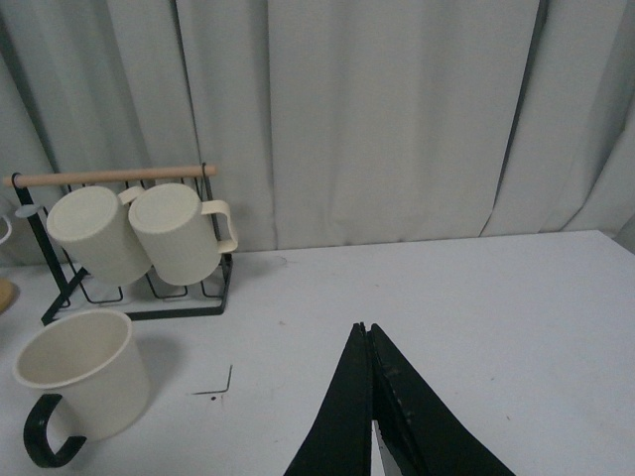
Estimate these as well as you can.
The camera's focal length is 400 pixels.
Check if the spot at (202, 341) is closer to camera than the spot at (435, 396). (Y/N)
N
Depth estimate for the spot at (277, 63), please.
46.0 cm
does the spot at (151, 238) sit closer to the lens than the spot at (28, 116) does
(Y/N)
Y
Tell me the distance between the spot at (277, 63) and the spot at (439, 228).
35.7 cm
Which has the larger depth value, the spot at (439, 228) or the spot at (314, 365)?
the spot at (439, 228)
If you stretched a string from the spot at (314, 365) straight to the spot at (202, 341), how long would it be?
13.9 cm
